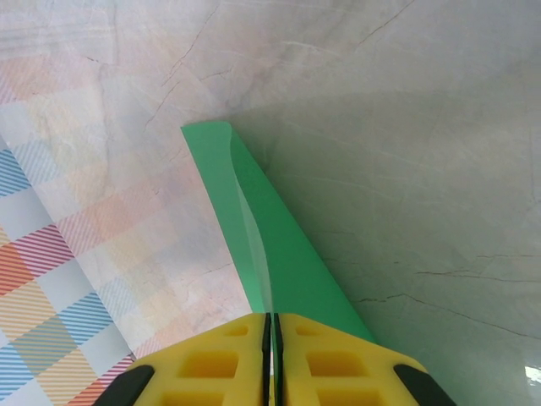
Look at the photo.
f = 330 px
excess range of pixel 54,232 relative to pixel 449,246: 575 millimeters
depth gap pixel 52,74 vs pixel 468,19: 226 millimeters
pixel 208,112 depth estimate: 190 millimeters
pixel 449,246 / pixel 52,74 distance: 369 millimeters
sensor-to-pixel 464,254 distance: 127 millimeters
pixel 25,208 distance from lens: 679 millimeters
